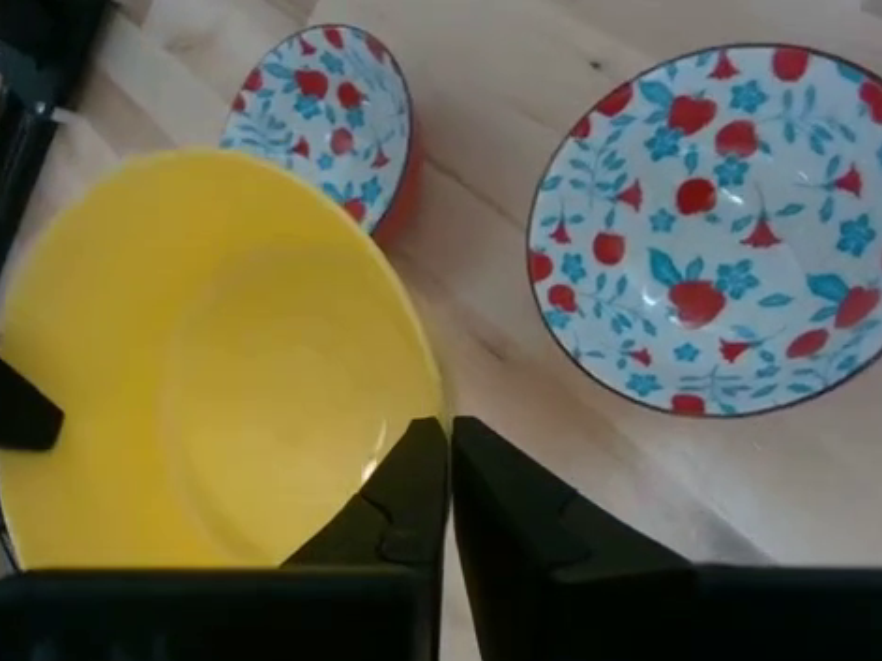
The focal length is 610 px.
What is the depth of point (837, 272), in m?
0.204
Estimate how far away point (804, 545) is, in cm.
22.4
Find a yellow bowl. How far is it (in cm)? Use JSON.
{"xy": [214, 334], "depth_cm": 16.1}
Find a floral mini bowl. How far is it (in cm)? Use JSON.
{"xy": [738, 221], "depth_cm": 22.9}
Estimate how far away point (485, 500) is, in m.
0.080
